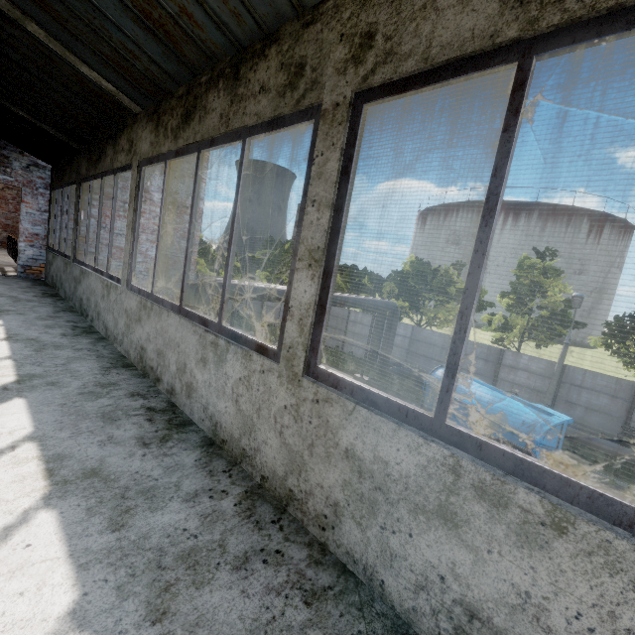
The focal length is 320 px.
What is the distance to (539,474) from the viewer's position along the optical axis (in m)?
1.08

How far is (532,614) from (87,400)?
3.17m

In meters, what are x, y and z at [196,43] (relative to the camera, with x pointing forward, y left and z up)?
(2.44, 0.93, 2.11)

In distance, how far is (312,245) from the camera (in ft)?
5.88

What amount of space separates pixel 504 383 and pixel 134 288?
2038cm

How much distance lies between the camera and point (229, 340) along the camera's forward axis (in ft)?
7.72

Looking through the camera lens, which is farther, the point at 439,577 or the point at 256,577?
the point at 256,577

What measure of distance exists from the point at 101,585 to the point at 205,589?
1.36ft

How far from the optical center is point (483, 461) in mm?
1196

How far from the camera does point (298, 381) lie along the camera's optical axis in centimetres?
184

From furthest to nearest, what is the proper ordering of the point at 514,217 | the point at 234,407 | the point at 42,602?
the point at 514,217 → the point at 234,407 → the point at 42,602

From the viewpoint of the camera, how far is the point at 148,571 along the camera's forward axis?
4.54ft

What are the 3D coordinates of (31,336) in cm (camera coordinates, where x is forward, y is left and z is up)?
(400, 360, -24)

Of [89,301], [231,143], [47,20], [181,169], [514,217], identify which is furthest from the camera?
[514,217]

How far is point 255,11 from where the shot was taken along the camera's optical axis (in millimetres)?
2014

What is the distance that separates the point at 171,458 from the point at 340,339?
25105 millimetres

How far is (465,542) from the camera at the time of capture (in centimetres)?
121

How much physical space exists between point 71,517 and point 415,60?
2697 mm

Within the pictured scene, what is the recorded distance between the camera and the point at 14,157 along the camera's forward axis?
7562mm

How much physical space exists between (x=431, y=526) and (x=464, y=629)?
1.16ft

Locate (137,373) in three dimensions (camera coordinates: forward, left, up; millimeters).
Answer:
(3457, 1961, -610)

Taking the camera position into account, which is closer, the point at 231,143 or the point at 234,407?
the point at 234,407

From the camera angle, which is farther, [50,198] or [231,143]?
[50,198]
